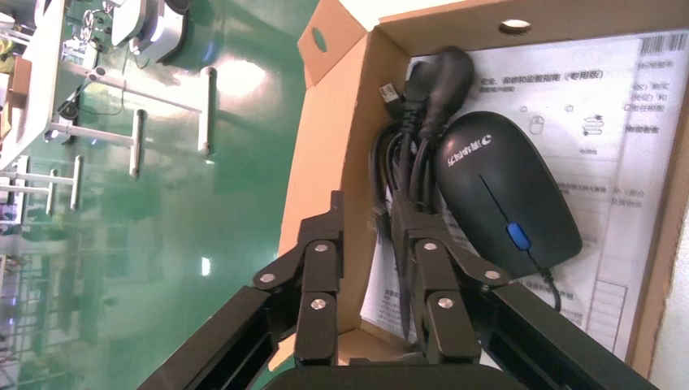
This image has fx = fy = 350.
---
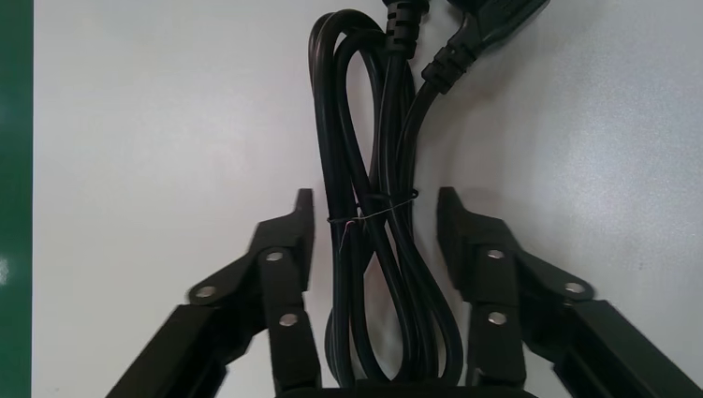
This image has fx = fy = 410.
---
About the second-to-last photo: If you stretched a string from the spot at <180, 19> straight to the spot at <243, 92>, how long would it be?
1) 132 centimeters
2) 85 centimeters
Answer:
2) 85 centimeters
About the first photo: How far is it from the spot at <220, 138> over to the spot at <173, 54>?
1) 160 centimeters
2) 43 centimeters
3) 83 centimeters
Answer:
3) 83 centimeters
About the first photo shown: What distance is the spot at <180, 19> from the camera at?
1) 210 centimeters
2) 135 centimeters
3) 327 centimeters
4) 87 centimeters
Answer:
1) 210 centimeters
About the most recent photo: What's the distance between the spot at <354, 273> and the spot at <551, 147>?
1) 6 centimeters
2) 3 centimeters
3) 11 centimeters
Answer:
3) 11 centimeters
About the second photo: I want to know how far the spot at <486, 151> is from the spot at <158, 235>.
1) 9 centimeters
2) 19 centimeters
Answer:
2) 19 centimeters
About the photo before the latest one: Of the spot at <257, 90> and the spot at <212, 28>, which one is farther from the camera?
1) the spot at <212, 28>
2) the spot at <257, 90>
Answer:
1) the spot at <212, 28>
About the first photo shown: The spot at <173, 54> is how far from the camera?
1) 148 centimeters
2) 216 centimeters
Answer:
2) 216 centimeters
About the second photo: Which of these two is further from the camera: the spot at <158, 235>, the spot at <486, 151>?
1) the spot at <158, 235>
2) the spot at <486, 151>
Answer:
1) the spot at <158, 235>
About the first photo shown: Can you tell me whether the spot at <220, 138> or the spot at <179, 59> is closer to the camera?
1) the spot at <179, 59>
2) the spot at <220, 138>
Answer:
2) the spot at <220, 138>
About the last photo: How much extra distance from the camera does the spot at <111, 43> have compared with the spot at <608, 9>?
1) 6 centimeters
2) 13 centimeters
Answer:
1) 6 centimeters
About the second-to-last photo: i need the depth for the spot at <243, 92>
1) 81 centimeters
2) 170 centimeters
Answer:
2) 170 centimeters
